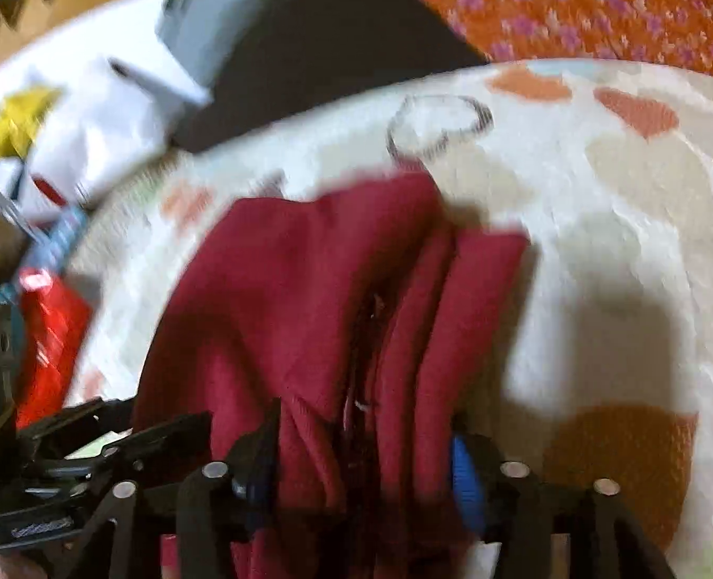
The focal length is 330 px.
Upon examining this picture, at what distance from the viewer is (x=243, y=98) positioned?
47.5 cm

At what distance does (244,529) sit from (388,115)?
1.189ft

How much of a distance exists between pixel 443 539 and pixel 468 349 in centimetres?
7.1

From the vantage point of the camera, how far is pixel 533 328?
14.7 centimetres

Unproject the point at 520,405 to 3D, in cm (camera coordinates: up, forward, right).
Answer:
(-5.2, 13.0, 7.7)

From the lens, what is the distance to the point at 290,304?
169mm

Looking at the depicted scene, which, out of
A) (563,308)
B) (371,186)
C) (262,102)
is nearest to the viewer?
(563,308)

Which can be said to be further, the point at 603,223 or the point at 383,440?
the point at 603,223

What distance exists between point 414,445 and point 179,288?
17.8 cm

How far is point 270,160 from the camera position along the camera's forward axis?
1.243 ft

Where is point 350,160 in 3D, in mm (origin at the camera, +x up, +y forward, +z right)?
(125, 296, -6)

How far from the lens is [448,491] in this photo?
0.278 ft

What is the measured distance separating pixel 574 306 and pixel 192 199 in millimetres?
494

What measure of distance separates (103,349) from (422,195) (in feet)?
1.51

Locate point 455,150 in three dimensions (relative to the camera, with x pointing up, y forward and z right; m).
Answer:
(0.115, 0.240, 0.079)

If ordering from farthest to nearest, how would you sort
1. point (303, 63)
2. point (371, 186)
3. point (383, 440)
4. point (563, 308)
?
point (303, 63) → point (371, 186) → point (563, 308) → point (383, 440)

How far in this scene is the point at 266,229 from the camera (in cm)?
21.1

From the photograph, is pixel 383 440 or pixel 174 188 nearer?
pixel 383 440

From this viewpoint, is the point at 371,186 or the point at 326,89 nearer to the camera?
the point at 371,186

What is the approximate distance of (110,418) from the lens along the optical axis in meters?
0.14

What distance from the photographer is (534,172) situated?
197 millimetres

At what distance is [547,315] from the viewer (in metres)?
0.15

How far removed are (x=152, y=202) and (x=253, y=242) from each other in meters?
0.51
